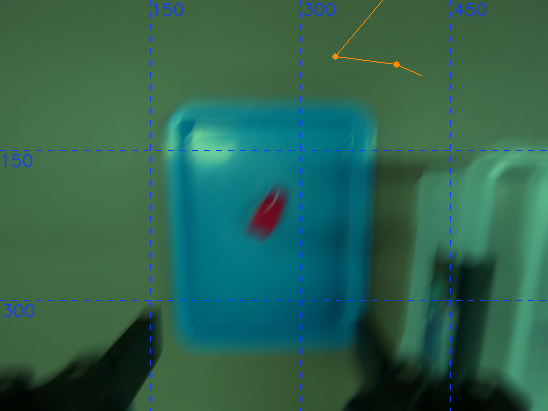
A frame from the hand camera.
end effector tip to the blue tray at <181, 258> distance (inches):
12.2
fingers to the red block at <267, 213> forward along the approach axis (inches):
10.8
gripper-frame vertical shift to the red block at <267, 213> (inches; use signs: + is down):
-1.3
